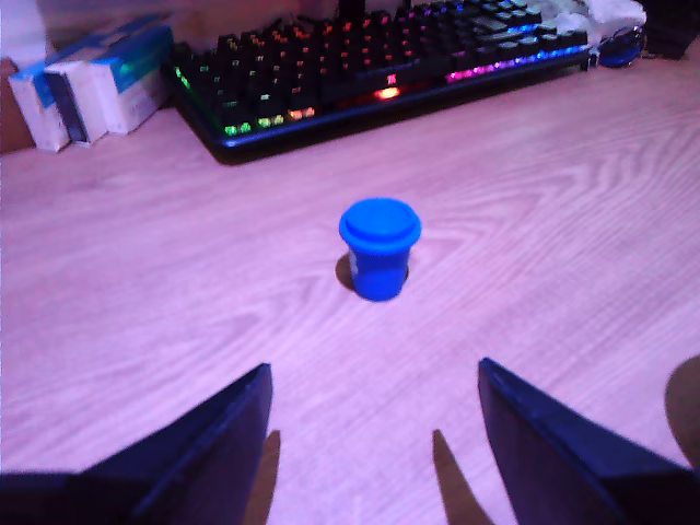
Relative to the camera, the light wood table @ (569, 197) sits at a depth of thirty-one centimetres.
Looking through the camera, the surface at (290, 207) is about thirty centimetres away.
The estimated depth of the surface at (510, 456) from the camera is eleven centimetres.
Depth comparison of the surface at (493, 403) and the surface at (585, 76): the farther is the surface at (585, 76).
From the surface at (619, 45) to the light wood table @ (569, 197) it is twenty-six centimetres.
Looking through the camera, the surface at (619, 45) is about forty-seven centimetres away.
